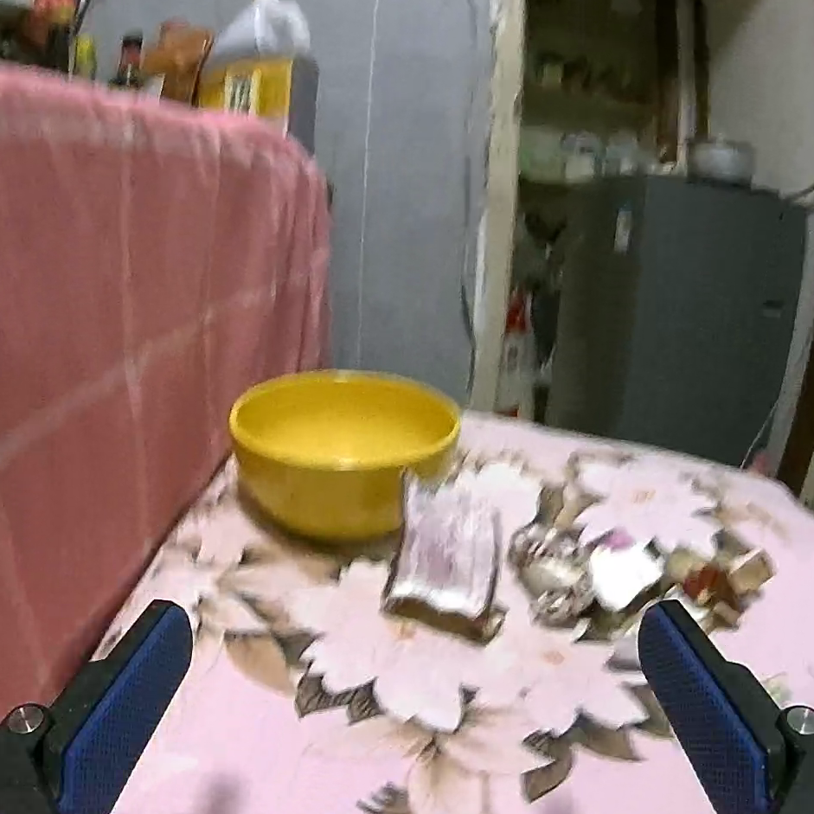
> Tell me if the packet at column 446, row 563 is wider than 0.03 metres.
yes
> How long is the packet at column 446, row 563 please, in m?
0.070 metres
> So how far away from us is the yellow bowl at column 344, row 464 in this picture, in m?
0.256 metres
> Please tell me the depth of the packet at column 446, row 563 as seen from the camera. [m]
0.242 metres
